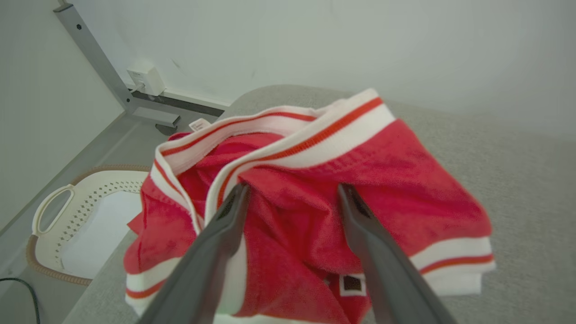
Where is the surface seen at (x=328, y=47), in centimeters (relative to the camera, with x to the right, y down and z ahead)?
(9.6, -24.4, 50.1)

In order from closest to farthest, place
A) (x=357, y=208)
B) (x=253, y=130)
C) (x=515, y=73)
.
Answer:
(x=357, y=208)
(x=253, y=130)
(x=515, y=73)

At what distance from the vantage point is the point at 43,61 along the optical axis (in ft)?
1.533

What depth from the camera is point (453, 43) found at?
1.287 ft

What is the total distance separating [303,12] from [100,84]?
58.2 cm

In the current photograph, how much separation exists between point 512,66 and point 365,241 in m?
0.522

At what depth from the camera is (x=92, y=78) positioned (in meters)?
0.581

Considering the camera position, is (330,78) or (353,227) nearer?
(353,227)

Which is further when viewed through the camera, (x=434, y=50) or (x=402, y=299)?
(x=434, y=50)

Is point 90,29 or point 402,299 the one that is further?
point 90,29

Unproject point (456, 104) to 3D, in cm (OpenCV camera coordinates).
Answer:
(37.1, -10.9, 47.3)

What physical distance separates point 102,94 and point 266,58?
0.485 meters

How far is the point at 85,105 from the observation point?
1.944 feet

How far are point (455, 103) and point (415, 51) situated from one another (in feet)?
0.499

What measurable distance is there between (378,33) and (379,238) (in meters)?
0.479

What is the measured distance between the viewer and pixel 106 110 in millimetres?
651

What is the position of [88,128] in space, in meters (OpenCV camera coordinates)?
(-0.566, -0.075, 0.620)

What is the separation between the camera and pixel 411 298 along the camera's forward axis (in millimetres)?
56

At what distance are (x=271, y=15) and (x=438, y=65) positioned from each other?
37.0cm

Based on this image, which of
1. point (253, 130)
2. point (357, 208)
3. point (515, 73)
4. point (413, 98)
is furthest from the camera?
point (413, 98)

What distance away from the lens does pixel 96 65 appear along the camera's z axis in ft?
1.900

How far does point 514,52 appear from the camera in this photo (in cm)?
36.0

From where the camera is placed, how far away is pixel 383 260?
6.5cm
